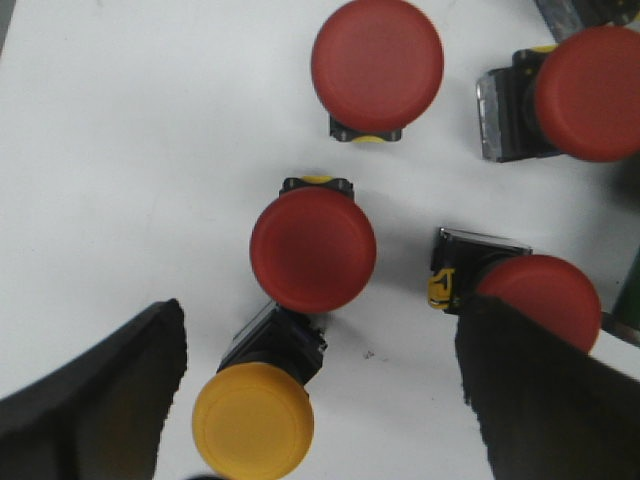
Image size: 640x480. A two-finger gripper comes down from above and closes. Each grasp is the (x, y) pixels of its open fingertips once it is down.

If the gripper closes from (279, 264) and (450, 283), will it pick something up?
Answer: No

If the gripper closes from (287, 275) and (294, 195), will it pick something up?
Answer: No

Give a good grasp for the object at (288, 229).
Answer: [[234, 215], [399, 258]]

